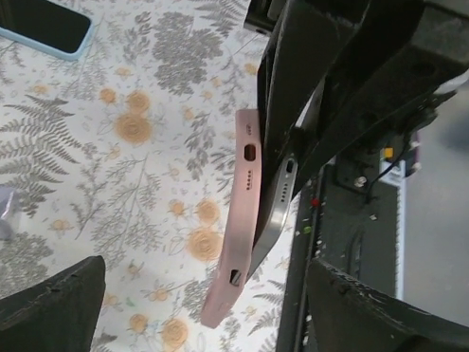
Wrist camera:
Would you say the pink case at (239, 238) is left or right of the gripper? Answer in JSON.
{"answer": "right"}
